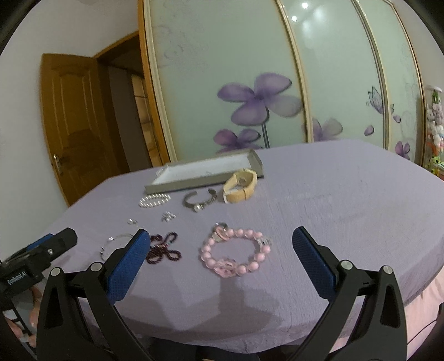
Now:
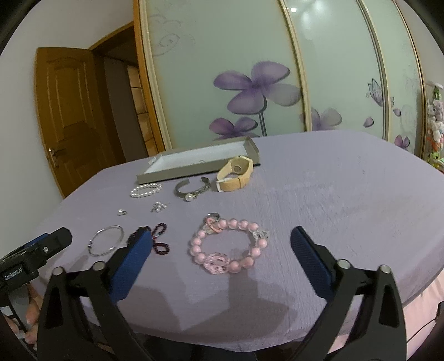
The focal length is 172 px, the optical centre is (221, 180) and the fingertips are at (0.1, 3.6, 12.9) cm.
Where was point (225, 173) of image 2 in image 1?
[230, 185]
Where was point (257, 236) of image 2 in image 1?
[262, 243]
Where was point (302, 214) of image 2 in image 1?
[303, 222]
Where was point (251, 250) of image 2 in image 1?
[256, 256]
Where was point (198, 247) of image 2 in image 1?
[208, 253]
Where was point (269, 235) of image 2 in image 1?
[272, 242]
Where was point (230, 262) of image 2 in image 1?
[238, 267]
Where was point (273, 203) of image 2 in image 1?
[276, 213]
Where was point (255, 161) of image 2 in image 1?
[259, 173]
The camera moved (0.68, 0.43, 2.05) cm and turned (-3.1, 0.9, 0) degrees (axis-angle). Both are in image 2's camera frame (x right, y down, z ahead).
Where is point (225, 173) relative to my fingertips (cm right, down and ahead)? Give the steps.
Match in image 1: (230, 185)
Lens distortion: small
Without the rotation = (230, 185) rotated by (3.1, -0.9, 0) degrees = (227, 176)
Disparity in y = 176 - 173 = 3 px, too small to triangulate
Depth ≈ 32.0 cm
Right of the camera = (x - centre x) * depth / focal length = (225 - 221) * 32.0 / 172 = 0.7 cm
Down from the camera = (y - centre y) * depth / focal length = (173 - 180) * 32.0 / 172 = -1.3 cm
Offset = (right, down, depth) - fingertips = (0.7, -1.3, 32.0) - (0.1, 3.6, 12.9) = (0.6, -4.9, 19.1) cm
Between the fingers? no
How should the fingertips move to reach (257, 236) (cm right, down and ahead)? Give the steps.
Match in image 1: (262, 243)
Lens distortion: small
Without the rotation = (262, 243) rotated by (3.1, -0.9, 0) degrees = (258, 232)
Disparity in y = 232 - 236 = -4 px, too small to triangulate
Depth ≈ 18.2 cm
Right of the camera ≈ 4.0 cm
Down from the camera ≈ 6.3 cm
Offset = (right, down, depth) - fingertips = (4.0, 6.3, 18.2) - (0.1, 3.6, 12.9) = (3.9, 2.7, 5.3) cm
Between the fingers? no
